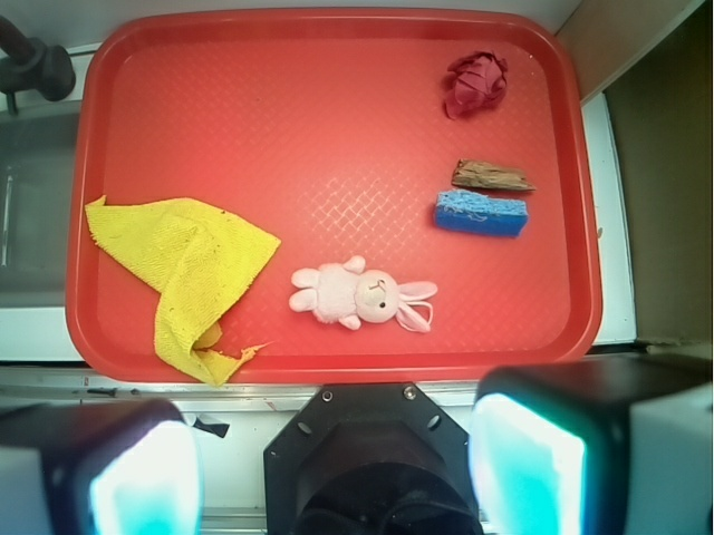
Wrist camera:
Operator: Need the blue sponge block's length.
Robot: 2.8 inches
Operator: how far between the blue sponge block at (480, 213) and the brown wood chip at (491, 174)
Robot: 1.5 inches
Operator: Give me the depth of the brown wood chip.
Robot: 11.3 inches
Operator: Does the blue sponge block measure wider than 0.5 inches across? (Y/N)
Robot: Y
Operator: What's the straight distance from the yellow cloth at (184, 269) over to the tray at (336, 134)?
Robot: 6.2 inches
